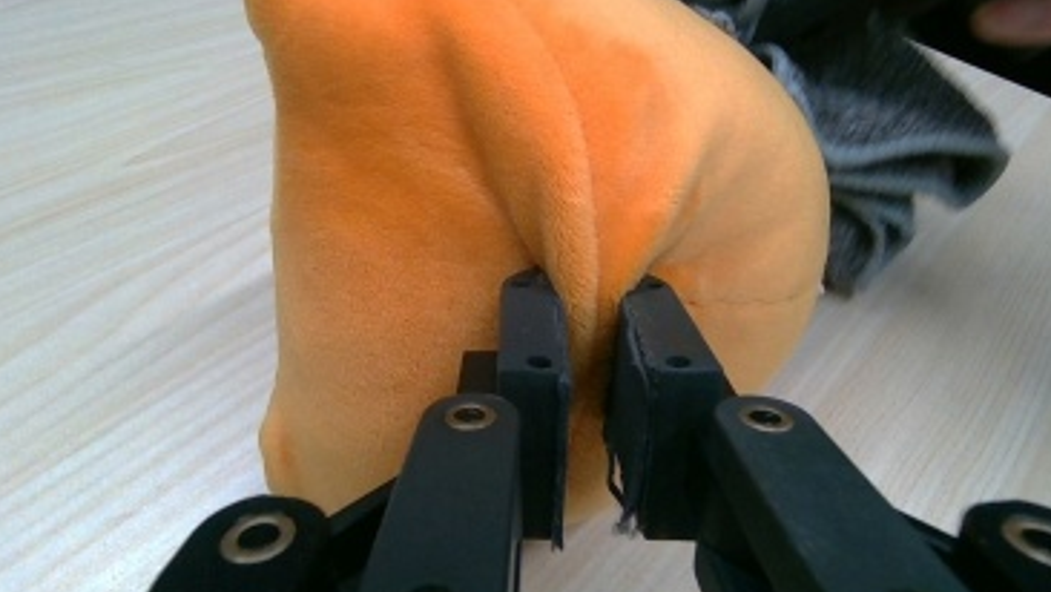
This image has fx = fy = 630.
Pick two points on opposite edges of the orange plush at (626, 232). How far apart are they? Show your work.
Real size ≈ 11.8 cm
Opposite edges: (274, 232), (825, 232)
Apparent size = 825 - 274 = 551 px
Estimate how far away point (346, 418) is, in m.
0.118
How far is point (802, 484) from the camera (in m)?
0.062
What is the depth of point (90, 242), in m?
0.212
